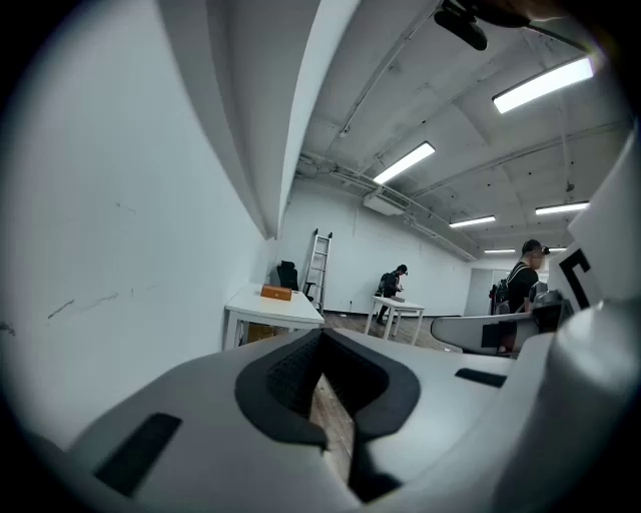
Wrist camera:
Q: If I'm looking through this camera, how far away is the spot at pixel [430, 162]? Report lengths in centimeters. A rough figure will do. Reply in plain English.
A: The spot at pixel [430, 162] is at a depth of 236 cm.
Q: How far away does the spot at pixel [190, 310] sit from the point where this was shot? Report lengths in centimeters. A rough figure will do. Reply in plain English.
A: In camera coordinates, the spot at pixel [190, 310] has a depth of 39 cm.
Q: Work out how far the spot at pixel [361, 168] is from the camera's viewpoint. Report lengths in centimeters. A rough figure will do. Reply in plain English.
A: The depth of the spot at pixel [361, 168] is 297 cm.
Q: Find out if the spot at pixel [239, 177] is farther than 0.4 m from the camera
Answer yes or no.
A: yes
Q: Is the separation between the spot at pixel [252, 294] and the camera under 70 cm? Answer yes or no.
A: no
